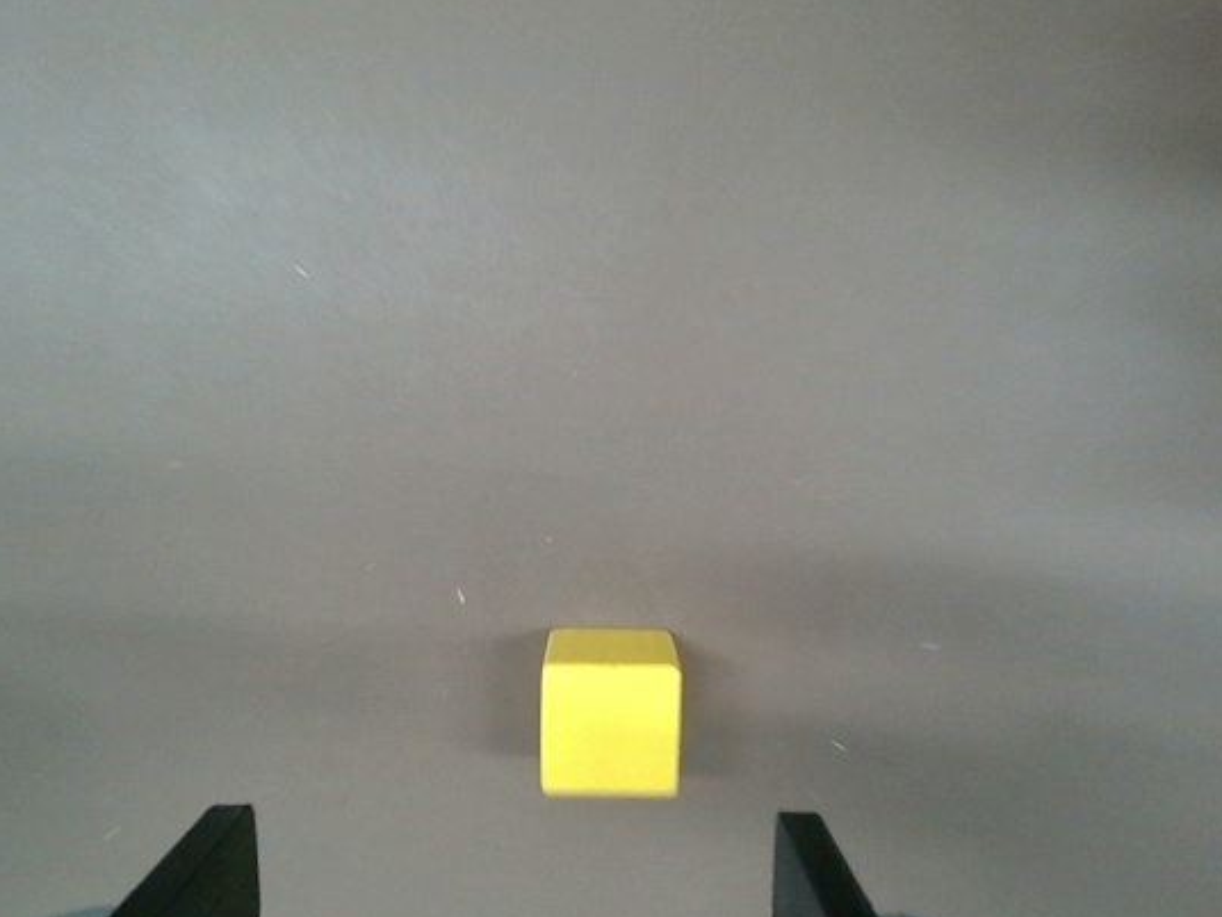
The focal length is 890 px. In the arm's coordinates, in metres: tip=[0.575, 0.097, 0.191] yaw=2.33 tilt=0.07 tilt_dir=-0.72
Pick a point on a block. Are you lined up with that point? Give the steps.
Block: at (609, 680)
Spot straight below the gripper: (585, 601)
Offset right in the image ≈ 0.012 m
Offset up in the image ≈ -0.018 m
Image right, in the arm's axes = (cos(yaw), sin(yaw)) = (cos(2.33), sin(2.33)) = (-0.688, 0.725)
Image up, in the arm's axes = (-sin(yaw), cos(yaw)) = (-0.725, -0.688)
Move = offset right · image right + offset up · image up = 0.012 · (-0.688, 0.725) + (-0.018) · (-0.725, -0.688) = (0.005, 0.021) m
New position = tip + move = (0.575, 0.097) + (0.005, 0.021) = (0.580, 0.118) m
Length of the move = √(0.005² + 0.021²) = 0.022 m
Lined up (within 0.02 m)? 0.022 ≥ 0.02, so no
